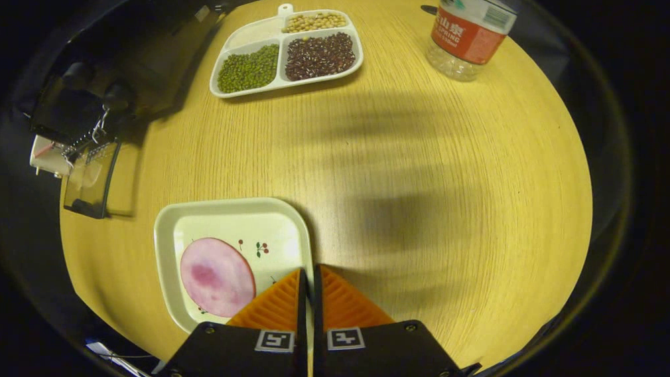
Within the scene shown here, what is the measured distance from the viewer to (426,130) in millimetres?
153

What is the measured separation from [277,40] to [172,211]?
22.5cm

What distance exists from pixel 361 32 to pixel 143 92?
251 mm

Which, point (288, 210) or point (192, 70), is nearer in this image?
point (288, 210)

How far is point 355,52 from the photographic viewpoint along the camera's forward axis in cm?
15.8

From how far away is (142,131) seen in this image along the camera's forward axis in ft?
0.63

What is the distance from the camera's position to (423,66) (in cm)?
16.5

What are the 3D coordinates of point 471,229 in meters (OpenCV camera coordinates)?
(0.106, 0.036, 0.136)

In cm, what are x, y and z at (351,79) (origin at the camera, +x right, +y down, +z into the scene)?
(1.8, -10.9, 16.7)

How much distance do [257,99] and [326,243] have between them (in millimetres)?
155

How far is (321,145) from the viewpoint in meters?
0.16

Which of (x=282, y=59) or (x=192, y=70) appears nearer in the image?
(x=282, y=59)

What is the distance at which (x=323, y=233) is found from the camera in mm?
146

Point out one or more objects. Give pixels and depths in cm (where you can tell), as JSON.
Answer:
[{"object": "water bottle", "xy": [471, 21]}, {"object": "oven", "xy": [125, 54]}, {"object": "round wooden table", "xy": [445, 174], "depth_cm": 14.5}, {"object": "white square plate", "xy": [225, 227], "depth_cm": 15.0}]

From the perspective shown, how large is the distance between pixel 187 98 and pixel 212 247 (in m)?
0.20

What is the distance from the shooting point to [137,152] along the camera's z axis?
0.18 metres

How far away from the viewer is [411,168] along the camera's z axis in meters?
0.15
